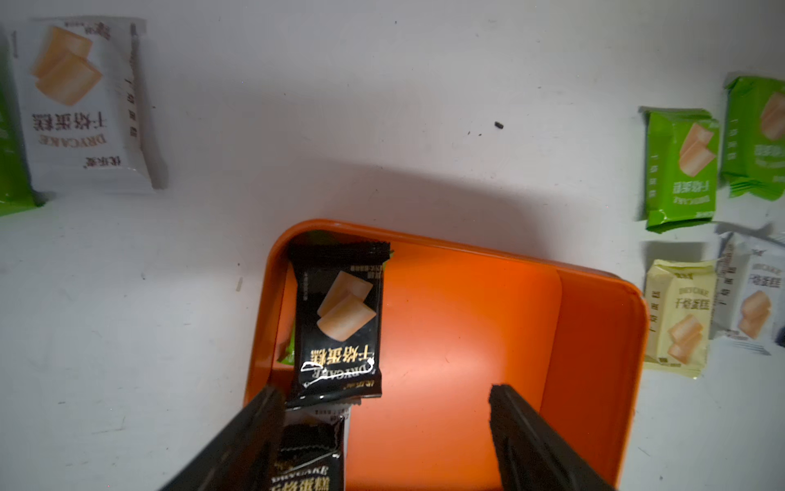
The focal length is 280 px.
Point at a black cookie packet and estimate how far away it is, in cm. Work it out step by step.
Pixel: (339, 273)
Opposite edges: (337, 400), (339, 244)
Span in pixels = √((339 - 337)² + (400 - 244)²) = 156 px
Actual span ≈ 7.6 cm
Depth = focal length × actual span / span in pixels = 280 × 7.6 / 156 = 13.6 cm
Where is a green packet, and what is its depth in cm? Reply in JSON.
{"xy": [682, 134], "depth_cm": 18.1}
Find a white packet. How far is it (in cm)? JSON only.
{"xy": [72, 57], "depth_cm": 13.2}
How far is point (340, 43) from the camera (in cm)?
16.1
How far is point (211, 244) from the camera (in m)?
0.158
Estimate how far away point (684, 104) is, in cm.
19.7
